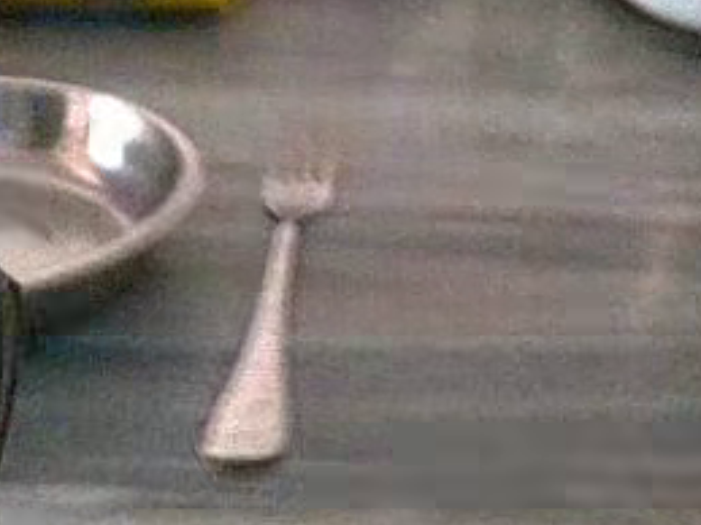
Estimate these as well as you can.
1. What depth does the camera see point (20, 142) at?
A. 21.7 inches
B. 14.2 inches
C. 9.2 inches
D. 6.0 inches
B.
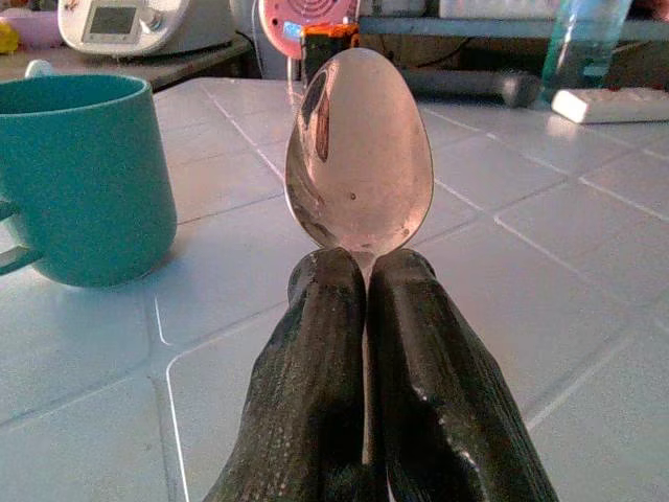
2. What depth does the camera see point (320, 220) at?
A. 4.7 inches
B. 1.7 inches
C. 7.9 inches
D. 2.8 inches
A.
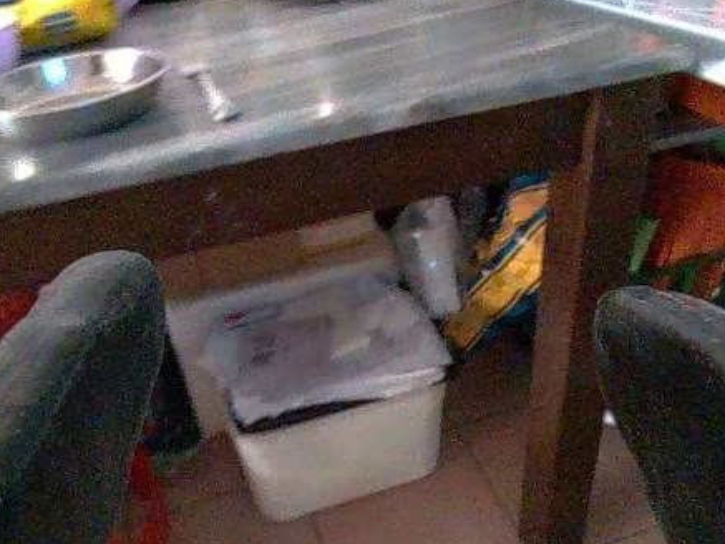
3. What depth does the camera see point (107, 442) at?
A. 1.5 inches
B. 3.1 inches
B.
